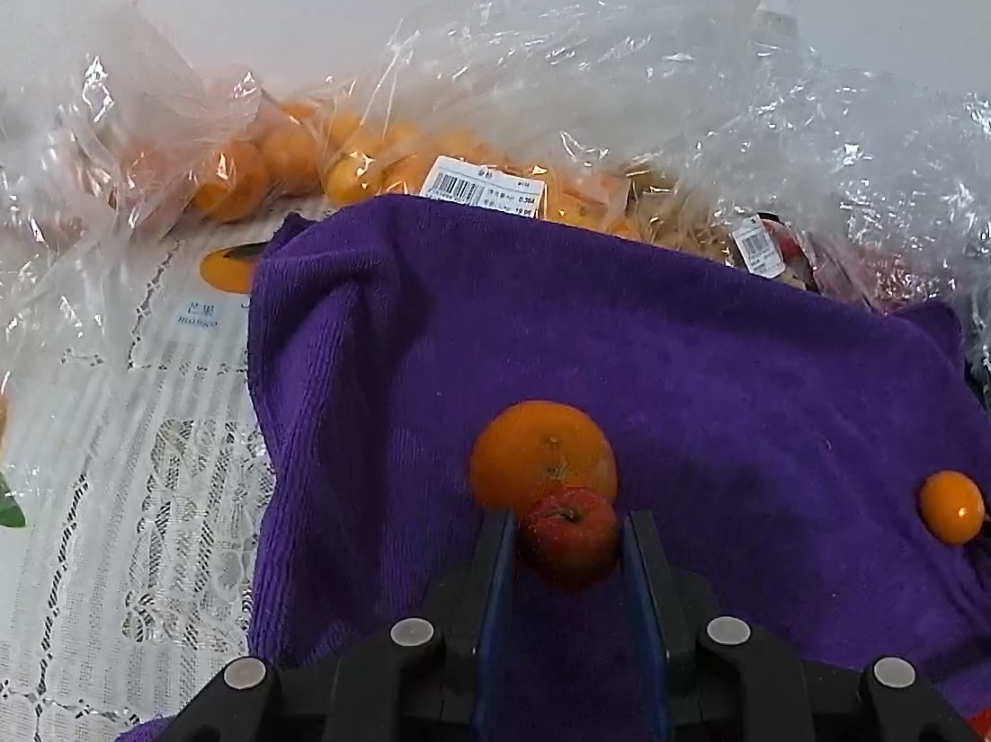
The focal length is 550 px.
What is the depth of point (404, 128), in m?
0.251
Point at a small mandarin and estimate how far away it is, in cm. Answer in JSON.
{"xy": [951, 507], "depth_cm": 20.2}
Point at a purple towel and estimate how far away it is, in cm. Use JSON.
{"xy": [755, 392], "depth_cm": 24.6}
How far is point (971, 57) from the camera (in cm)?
34.7
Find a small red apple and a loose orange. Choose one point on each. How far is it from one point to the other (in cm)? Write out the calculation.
Small red apple: at (570, 533), depth ≈ 10.9 cm
Loose orange: at (543, 455), depth ≈ 14.4 cm
Difference in the image plane ≈ 1.3 cm
Depth difference = 14.4 − 10.9 = 3.5 cm
Distance = √(difference in the image plane² + depth difference²) = √(1.3² + 3.5²) = 3.7 cm
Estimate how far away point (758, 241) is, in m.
0.294
